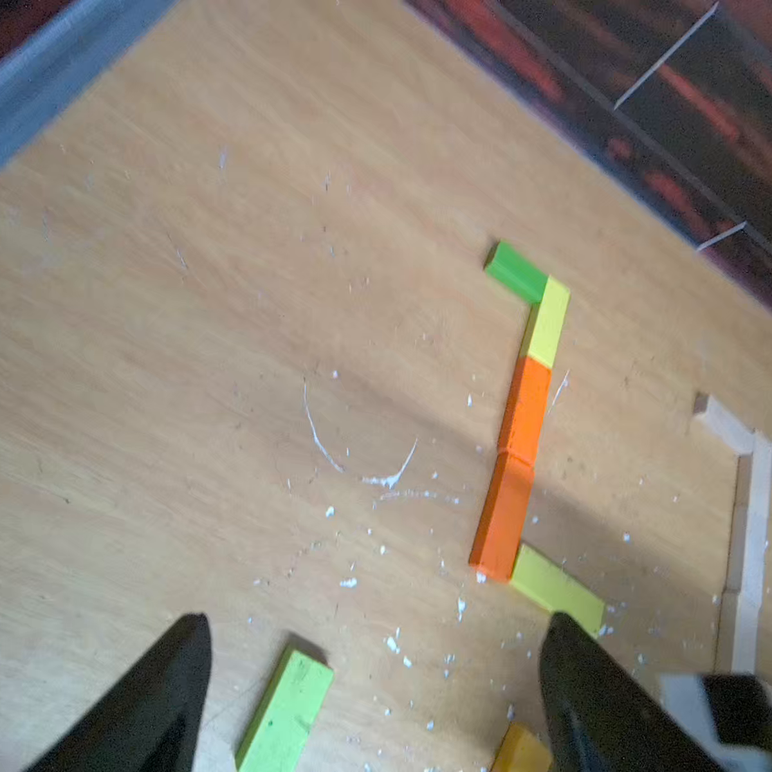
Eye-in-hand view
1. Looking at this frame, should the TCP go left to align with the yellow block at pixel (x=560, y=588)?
no
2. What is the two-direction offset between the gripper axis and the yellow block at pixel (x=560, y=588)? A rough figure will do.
right: 152 mm and down: 196 mm
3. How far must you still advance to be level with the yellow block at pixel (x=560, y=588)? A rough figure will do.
approximately 176 mm
